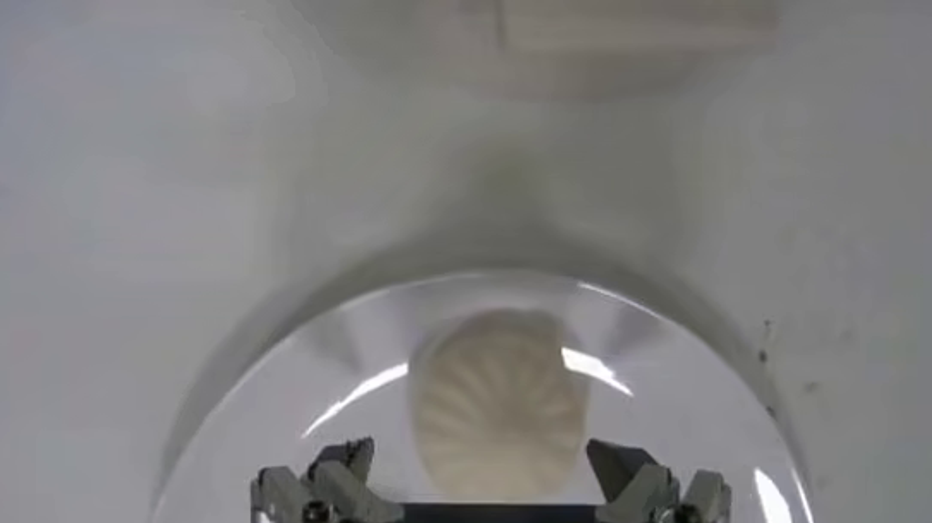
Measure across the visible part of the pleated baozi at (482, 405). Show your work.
Physical span ≈ 8.6 cm
Opposite edges: (411, 405), (587, 405)
Span in pixels = 587 − 411 = 176 px
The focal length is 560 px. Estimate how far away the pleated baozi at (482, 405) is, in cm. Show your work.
Distance = focal length × physical span / span in pixels = 560 × 8.6 / 176 = 27.4 cm
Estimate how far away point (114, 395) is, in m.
0.26
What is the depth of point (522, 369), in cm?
27.2
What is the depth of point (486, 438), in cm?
27.2
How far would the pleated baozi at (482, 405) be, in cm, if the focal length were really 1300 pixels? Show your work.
Distance = focal length × physical span / span in pixels = 1300 × 8.6 / 176 = 63.5 cm
